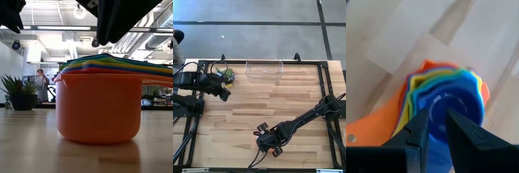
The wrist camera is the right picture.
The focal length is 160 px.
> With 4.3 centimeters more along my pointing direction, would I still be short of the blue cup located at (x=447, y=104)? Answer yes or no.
no
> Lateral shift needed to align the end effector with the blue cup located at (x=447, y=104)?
right by 1.0 centimeters
